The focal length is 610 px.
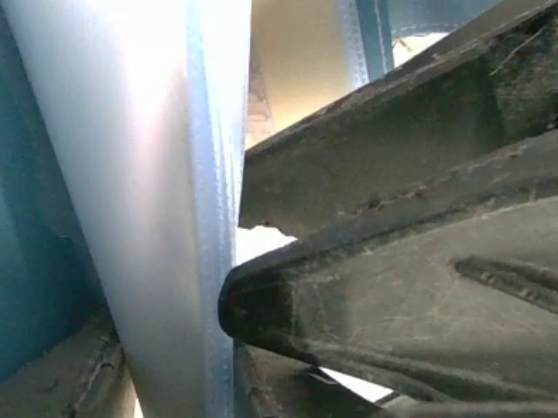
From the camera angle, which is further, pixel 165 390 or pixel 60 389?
pixel 165 390

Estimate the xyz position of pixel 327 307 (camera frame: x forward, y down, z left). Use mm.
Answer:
(90, 14, -7)

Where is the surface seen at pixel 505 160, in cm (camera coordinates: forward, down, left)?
(8.4, -0.6, -2.9)

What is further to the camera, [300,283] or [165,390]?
[165,390]

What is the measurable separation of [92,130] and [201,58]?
2.1 centimetres

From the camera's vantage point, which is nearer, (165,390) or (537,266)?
(537,266)

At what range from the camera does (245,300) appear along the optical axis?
9.1 cm

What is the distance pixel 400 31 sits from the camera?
0.16 m

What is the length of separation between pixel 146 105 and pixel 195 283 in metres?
0.03

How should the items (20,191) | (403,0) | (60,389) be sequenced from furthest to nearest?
(403,0)
(20,191)
(60,389)

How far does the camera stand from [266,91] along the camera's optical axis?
154 mm

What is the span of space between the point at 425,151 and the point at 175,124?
0.05 m

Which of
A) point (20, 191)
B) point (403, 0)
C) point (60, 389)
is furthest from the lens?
point (403, 0)

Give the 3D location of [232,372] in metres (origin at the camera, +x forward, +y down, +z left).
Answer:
(0.097, 0.026, 0.008)

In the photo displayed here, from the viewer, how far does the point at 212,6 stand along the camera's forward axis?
8.0 cm

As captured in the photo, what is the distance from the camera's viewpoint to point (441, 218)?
0.270 feet

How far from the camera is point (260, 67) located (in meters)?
0.15

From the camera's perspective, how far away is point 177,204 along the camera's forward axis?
0.299ft

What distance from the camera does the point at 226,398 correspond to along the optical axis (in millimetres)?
108

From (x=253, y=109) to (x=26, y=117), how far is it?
2.63 inches

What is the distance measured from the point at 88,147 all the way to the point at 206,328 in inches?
1.40

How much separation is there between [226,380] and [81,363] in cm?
2.7

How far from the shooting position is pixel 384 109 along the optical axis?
0.375 ft
